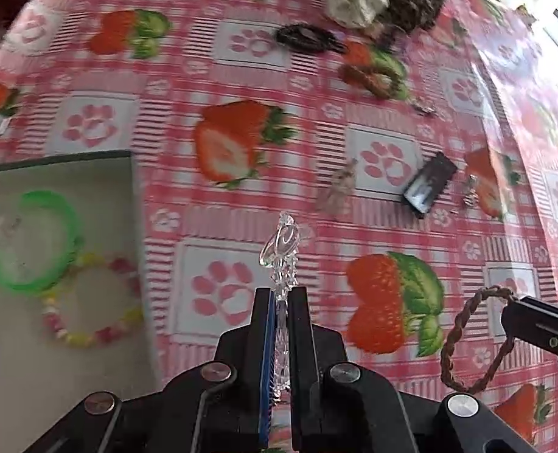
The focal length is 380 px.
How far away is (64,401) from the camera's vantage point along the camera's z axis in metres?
0.194

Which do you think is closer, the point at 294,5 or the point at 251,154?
the point at 251,154

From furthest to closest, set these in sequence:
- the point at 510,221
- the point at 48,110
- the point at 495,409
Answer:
the point at 510,221 → the point at 48,110 → the point at 495,409

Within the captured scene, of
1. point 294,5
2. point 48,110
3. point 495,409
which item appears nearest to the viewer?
point 495,409

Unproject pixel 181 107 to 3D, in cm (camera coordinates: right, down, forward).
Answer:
(-8.3, -9.9, 29.8)

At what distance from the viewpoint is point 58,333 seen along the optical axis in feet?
0.687

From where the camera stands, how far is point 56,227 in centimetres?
23.4

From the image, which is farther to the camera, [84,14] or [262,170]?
[84,14]

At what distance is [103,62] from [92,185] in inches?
5.48

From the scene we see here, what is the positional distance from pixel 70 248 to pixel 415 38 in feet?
1.446

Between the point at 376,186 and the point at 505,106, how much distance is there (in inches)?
9.82

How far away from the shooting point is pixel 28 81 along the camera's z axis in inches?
11.16

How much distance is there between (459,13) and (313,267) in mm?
478

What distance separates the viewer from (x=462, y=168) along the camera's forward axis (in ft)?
1.099

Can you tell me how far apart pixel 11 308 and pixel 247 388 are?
0.720ft

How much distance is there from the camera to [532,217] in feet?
1.088

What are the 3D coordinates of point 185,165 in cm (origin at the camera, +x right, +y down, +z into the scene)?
(-7.2, -4.6, 28.0)

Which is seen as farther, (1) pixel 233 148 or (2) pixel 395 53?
(2) pixel 395 53

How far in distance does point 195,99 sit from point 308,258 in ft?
0.541

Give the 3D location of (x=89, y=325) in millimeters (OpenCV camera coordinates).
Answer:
(-123, 66, 217)

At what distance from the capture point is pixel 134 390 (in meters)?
0.209

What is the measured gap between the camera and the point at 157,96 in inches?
11.75

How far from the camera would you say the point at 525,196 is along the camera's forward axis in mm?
339
